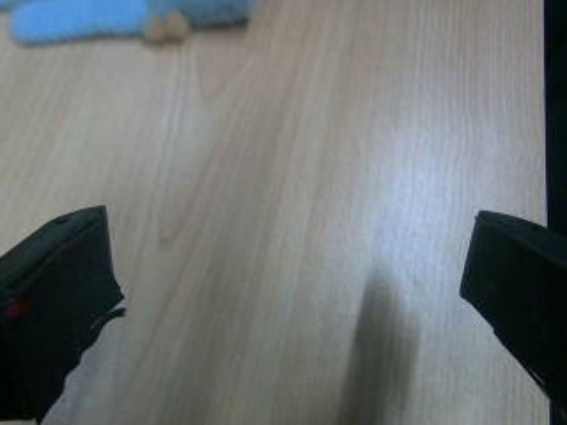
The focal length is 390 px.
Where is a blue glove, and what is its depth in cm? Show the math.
Pixel: (46, 22)
Edge pixels: (11, 22), (236, 22)
Size in pixels = 236 − 11 = 225 px
Physical size ≈ 9.4 cm
Depth = focal length × physical size / size in pixels = 390 × 9.4 / 225 = 16.3 cm
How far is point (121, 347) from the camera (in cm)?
12.1
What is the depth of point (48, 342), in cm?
6.8
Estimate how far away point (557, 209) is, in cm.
14.4
